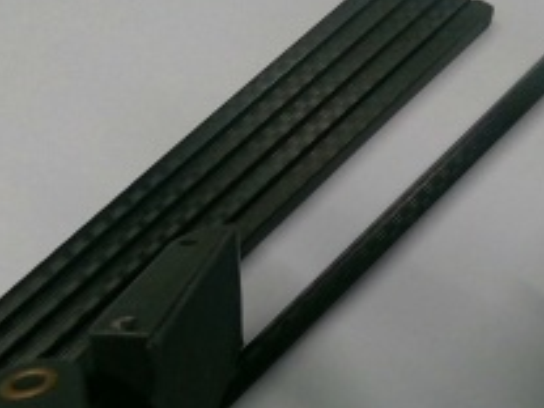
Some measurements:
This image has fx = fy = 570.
1. Is the spot at pixel (x=187, y=241) nearer the camera than the spot at pixel (x=48, y=349) is?
[A] Yes
[B] No
A
2. Is the spot at pixel (x=197, y=388) nearer the camera than the spot at pixel (x=307, y=404) is?
[A] Yes
[B] No
A
3. Is the spot at pixel (x=158, y=315) nearer the camera than the spot at pixel (x=362, y=325) is?
[A] Yes
[B] No
A
4. Let me know the depth of the spot at pixel (x=370, y=158).
[A] 0.55 metres
[B] 0.21 metres
[C] 0.34 metres
[D] 0.13 metres
D
5. how far is it the spot at pixel (x=362, y=325) to the spot at pixel (x=158, y=315)
[A] 0.05 metres
[B] 0.09 metres
A
